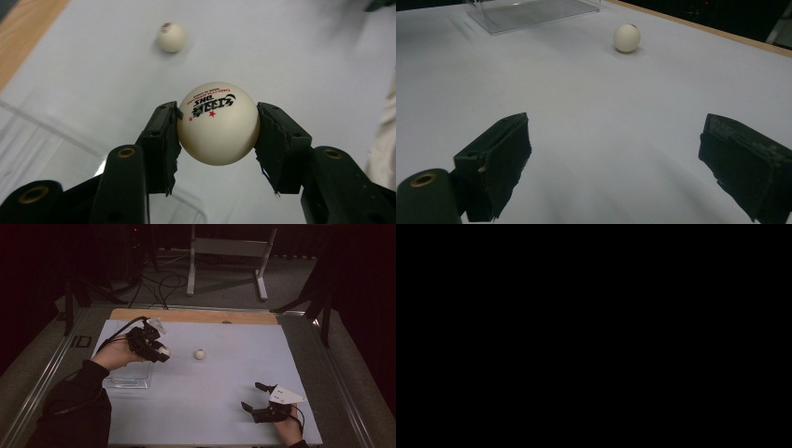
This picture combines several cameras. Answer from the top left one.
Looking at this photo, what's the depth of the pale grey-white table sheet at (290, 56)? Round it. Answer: Around 12 inches.
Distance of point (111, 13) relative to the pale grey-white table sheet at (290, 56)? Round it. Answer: Somewhere around 11 inches.
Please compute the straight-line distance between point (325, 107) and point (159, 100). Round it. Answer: Straight line: 9 inches.
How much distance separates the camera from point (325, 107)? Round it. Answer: That's 11 inches.
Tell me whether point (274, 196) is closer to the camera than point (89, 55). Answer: Yes.
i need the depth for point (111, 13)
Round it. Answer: 12 inches, roughly.
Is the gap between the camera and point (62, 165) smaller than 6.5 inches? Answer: No.
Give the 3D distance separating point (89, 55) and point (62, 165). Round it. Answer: Straight line: 6 inches.
